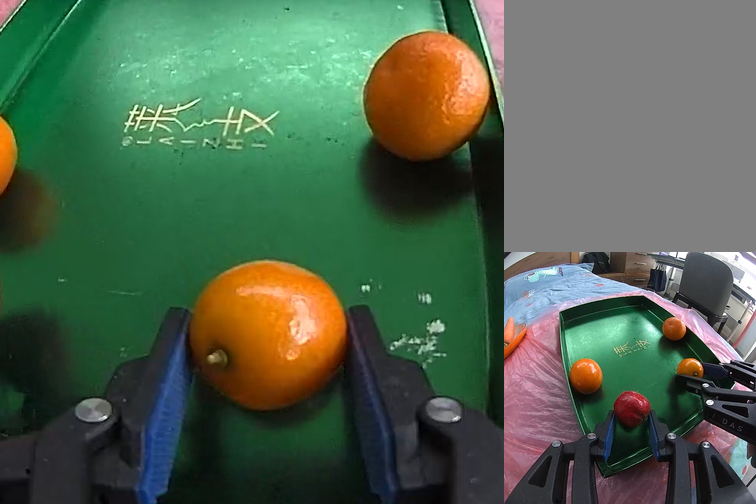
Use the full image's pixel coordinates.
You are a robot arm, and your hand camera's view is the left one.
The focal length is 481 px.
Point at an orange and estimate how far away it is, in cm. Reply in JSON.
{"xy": [270, 334], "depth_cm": 10.2}
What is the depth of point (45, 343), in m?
0.138
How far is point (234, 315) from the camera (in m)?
0.105
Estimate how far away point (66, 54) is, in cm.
22.7
